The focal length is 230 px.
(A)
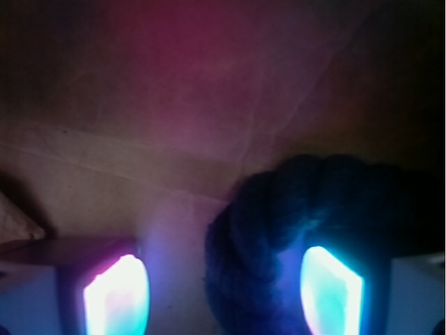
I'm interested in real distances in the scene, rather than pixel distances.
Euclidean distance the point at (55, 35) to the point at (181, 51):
56 mm.
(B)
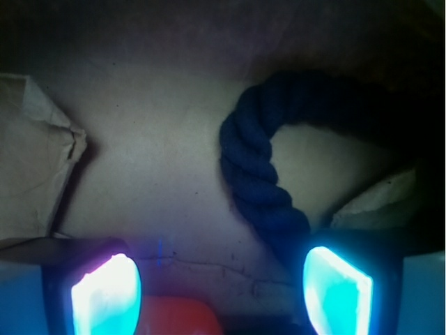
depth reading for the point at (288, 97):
81 mm.
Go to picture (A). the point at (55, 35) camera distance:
92 mm.
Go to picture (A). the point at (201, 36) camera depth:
89 mm.
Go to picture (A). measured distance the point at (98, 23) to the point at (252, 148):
82 mm.
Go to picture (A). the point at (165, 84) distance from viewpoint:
96 mm.
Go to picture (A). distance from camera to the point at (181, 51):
91 mm.
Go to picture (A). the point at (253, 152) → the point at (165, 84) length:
47 mm.
